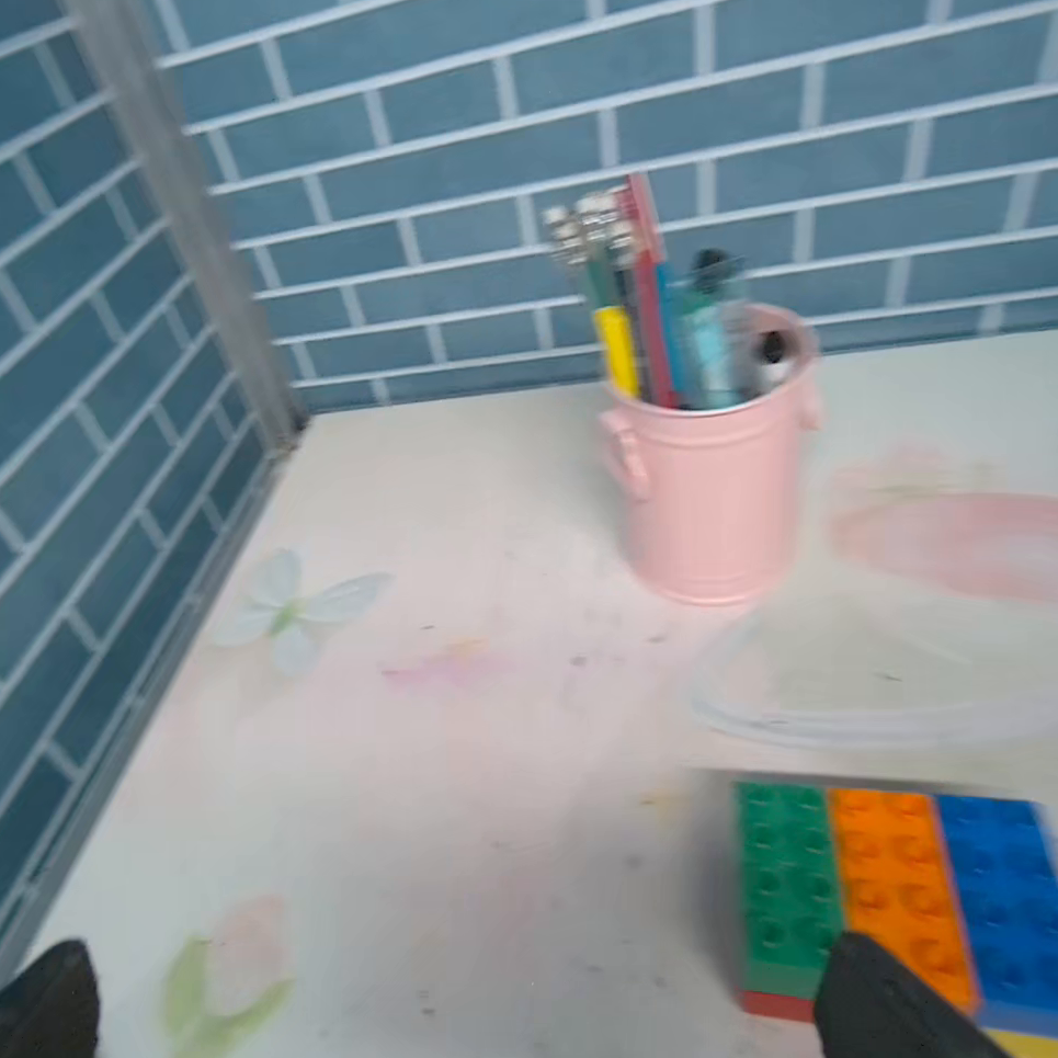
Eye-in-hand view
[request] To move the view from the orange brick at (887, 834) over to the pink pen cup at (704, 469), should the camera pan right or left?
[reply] left
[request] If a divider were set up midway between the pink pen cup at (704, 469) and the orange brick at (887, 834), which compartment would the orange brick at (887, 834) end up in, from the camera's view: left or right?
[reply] right
